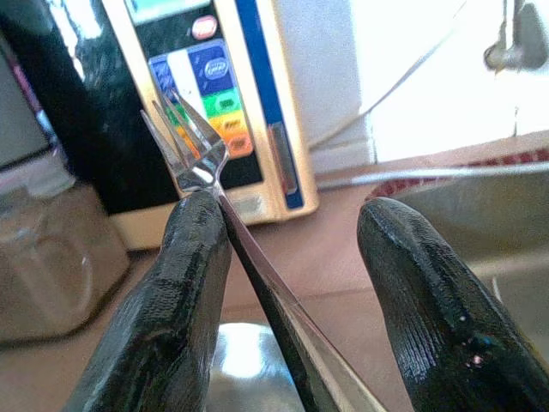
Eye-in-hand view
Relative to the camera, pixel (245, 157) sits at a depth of 0.330 metres.
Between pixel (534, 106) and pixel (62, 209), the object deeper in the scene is pixel (534, 106).
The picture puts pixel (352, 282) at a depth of 0.283 metres.
